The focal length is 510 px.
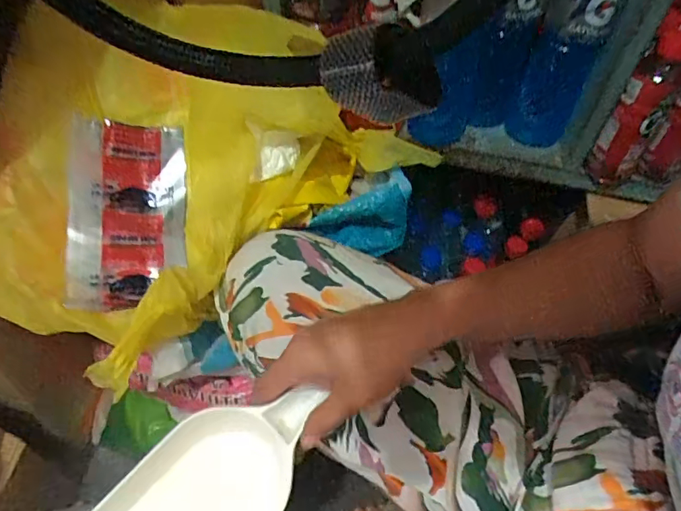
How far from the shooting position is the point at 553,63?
0.491 metres

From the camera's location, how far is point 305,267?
0.419 metres

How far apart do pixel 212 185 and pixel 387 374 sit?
0.263 metres

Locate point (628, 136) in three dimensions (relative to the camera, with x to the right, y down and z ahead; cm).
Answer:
(28.0, -11.6, 49.4)

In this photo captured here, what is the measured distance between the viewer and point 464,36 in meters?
0.484

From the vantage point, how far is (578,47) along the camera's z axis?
473 millimetres

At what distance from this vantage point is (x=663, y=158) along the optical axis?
510 mm

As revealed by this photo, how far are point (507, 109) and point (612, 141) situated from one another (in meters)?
0.110

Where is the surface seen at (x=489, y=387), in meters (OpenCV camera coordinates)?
(0.114, 0.101, 0.389)

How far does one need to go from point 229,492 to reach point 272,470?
0.112ft

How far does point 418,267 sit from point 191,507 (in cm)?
34.9

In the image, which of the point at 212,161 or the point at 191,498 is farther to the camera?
the point at 212,161

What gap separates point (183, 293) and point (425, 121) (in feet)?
1.072

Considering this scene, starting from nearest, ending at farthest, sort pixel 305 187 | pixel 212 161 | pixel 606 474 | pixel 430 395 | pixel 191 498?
pixel 606 474 → pixel 191 498 → pixel 430 395 → pixel 212 161 → pixel 305 187

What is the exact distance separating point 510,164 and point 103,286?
432 mm

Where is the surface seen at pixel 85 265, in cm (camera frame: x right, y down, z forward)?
(-21.9, 0.9, 43.5)

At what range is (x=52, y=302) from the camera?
0.407m

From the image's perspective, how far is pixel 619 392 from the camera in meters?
0.349

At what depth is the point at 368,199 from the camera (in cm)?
53.2

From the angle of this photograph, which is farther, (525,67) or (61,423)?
(61,423)

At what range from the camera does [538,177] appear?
0.562m

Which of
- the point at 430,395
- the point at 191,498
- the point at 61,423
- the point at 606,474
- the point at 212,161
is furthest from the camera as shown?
the point at 61,423

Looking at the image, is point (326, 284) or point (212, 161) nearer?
point (326, 284)
